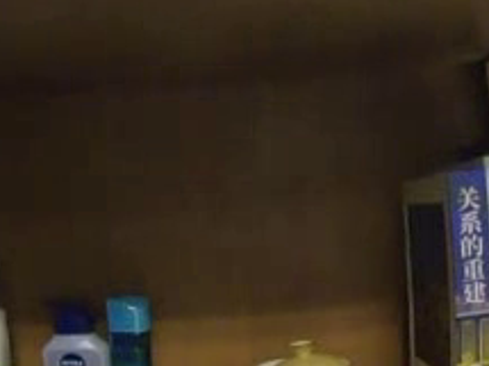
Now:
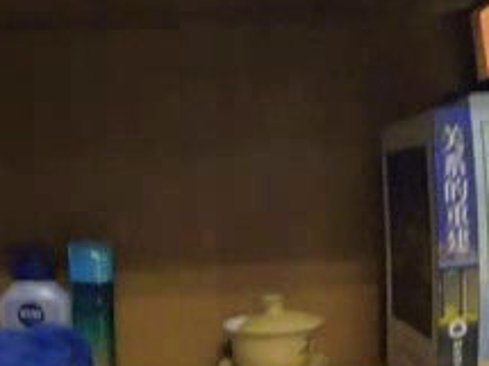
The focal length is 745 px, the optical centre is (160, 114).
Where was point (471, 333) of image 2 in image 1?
out of view
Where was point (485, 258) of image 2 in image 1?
out of view
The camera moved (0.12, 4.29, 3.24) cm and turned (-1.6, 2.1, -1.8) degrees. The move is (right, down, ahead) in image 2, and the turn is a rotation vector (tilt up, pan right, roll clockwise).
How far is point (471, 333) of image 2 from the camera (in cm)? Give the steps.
Match in image 1: out of view, so can't triangulate
Depth ≈ 47.4 cm
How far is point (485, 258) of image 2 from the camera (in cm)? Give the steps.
Match in image 1: out of view, so can't triangulate
Depth ≈ 48.3 cm
